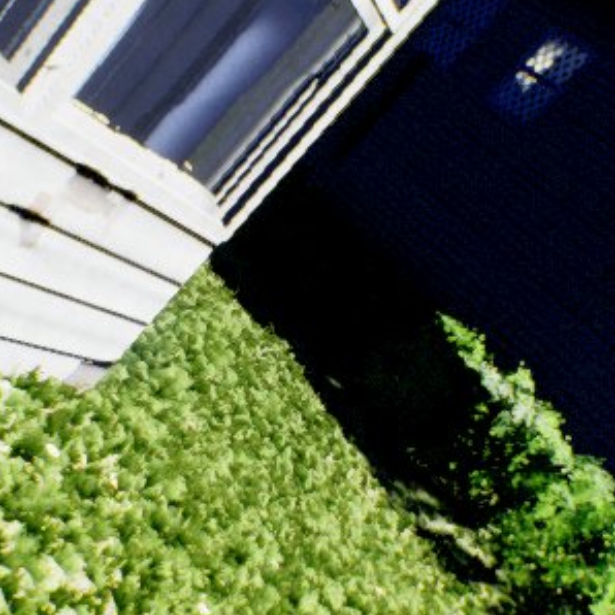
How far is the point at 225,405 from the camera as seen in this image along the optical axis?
13.2 ft

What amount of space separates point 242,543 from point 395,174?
10.6 m

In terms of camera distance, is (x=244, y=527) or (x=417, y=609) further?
(x=417, y=609)

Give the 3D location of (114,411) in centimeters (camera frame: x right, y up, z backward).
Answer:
(-91, -50, -302)

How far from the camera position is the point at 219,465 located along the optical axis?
339cm

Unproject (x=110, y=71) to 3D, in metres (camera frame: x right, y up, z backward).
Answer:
(-0.73, 0.86, -2.47)

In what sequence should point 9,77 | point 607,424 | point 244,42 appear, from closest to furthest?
point 9,77 → point 244,42 → point 607,424

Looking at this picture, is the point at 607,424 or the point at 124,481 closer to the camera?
the point at 124,481

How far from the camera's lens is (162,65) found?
2641mm

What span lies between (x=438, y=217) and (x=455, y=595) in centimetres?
789

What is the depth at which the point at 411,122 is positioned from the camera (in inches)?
505

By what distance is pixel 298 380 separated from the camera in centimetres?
609

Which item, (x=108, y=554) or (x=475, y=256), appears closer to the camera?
(x=108, y=554)

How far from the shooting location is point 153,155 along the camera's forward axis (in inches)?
101

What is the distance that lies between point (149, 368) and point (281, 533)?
1.17 meters

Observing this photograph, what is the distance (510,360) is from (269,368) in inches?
254

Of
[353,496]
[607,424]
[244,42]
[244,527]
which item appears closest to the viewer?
[244,42]

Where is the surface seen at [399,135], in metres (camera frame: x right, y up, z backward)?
(1.71, 3.20, -12.87)

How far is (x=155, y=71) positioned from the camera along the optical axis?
2.65 m

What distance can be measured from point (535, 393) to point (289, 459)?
7197mm

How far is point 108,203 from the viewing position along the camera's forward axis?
2302 millimetres

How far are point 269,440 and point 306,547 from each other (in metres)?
0.89

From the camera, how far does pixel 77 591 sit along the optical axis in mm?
1991
